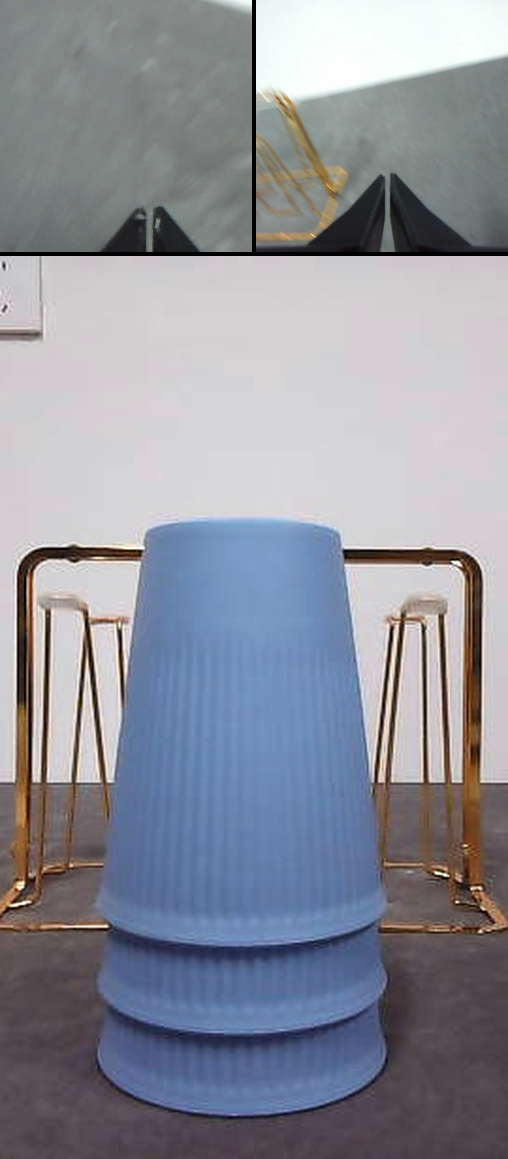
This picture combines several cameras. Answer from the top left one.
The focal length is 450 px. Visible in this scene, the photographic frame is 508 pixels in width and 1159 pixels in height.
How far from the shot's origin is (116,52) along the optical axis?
1.636 feet

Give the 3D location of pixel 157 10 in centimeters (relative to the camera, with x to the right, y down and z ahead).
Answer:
(4.5, -16.3, 62.3)

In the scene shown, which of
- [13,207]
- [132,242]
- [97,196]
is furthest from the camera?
[97,196]

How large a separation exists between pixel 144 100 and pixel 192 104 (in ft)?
0.175

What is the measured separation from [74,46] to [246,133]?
0.204 m

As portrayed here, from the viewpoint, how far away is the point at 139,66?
489 millimetres

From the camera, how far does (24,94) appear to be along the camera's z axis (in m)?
0.398

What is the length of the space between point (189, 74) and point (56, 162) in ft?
0.732

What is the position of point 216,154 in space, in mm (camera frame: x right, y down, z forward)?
(82, 26, 403)

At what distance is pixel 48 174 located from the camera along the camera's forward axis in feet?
1.086

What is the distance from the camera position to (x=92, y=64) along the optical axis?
0.466 meters

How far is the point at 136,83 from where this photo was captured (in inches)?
18.08

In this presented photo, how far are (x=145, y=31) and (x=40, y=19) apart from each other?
130mm

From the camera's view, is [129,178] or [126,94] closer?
[129,178]

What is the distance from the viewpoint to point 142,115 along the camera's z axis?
16.49 inches

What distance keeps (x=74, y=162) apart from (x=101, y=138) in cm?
4.1

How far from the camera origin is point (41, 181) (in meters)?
0.324

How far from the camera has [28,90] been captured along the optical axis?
403 millimetres

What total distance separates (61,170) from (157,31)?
29.3cm

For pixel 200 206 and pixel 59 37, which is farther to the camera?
pixel 59 37

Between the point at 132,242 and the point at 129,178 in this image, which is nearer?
the point at 132,242

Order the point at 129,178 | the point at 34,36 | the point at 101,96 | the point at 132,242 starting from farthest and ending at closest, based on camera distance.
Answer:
the point at 34,36 → the point at 101,96 → the point at 129,178 → the point at 132,242

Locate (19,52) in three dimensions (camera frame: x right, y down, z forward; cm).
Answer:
(-10.5, -7.3, 44.7)
